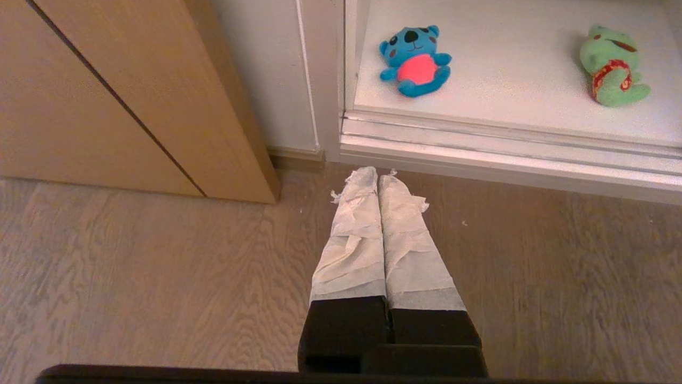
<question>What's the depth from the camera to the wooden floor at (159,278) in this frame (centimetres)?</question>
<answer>70.8 cm</answer>
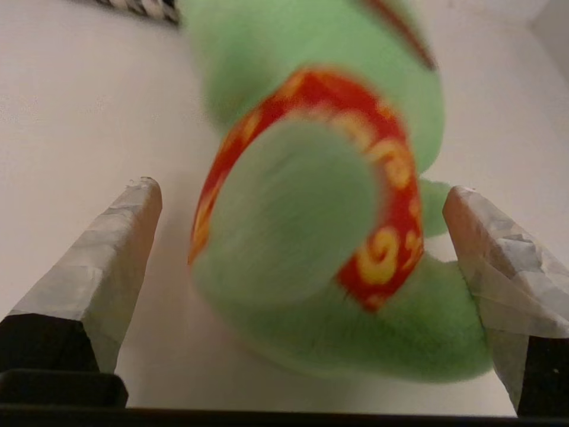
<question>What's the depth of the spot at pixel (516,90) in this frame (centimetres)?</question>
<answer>33.7 cm</answer>
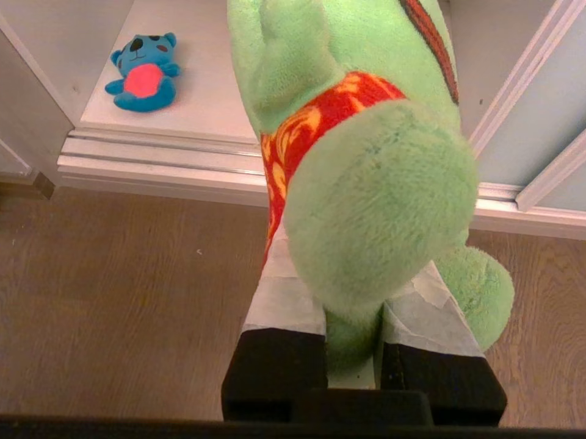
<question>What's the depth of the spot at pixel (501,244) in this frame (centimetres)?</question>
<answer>77.4 cm</answer>
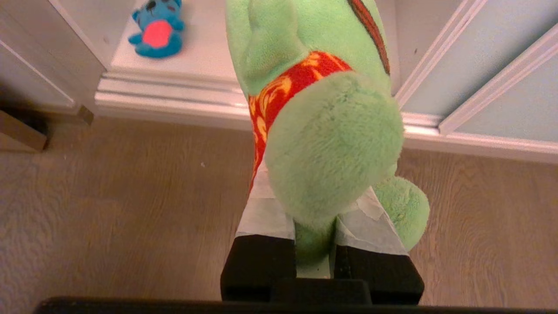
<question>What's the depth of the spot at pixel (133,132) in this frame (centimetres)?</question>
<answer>75.5 cm</answer>
